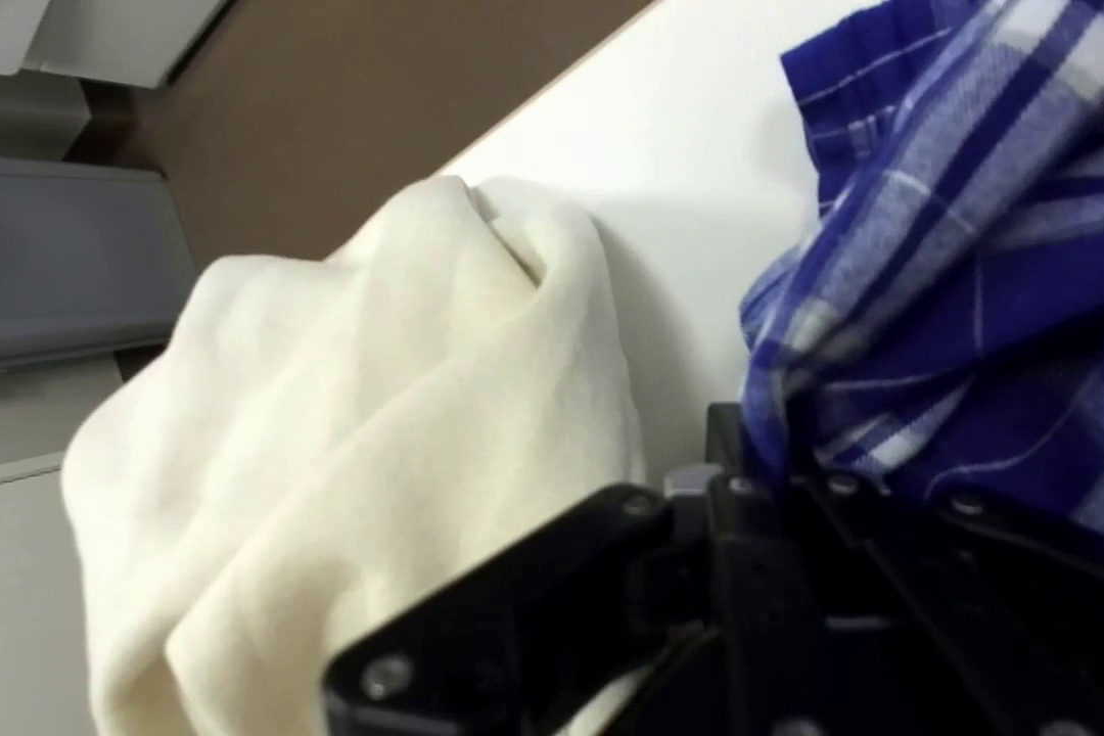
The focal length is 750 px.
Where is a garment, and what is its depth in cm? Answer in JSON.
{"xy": [315, 492], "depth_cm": 19.8}
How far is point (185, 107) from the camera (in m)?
2.168
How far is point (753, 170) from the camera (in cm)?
26.1
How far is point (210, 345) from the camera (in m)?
0.301
